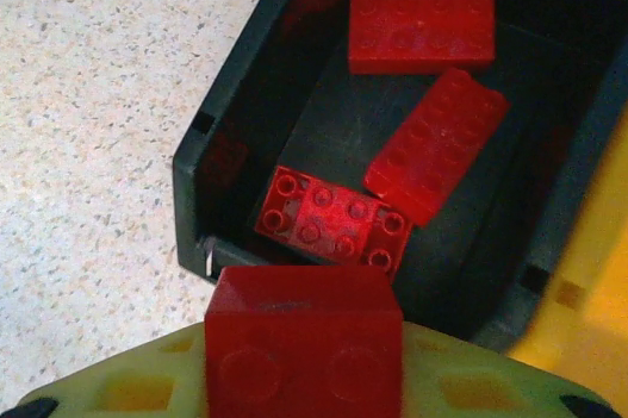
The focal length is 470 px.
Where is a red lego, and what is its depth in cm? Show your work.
Pixel: (303, 337)
Opposite edges: (206, 360), (400, 360)
Apparent size = 400 - 206 = 194 px
Physical size ≈ 3.0 cm
Distance from the camera = focal length · physical size / apparent size = 470 · 3.0 / 194 = 7.3 cm
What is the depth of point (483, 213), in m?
0.207
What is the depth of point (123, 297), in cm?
23.4
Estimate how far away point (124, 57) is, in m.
0.255
